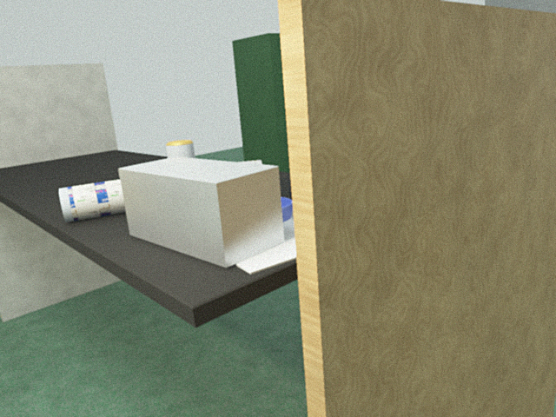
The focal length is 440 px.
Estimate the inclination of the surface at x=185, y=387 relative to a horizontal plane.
about 0°
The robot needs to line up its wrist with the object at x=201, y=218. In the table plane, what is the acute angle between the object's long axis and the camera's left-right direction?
about 43°
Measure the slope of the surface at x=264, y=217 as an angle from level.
about 90°
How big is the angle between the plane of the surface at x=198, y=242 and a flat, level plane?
about 90°
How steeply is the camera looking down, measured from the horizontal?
about 16°
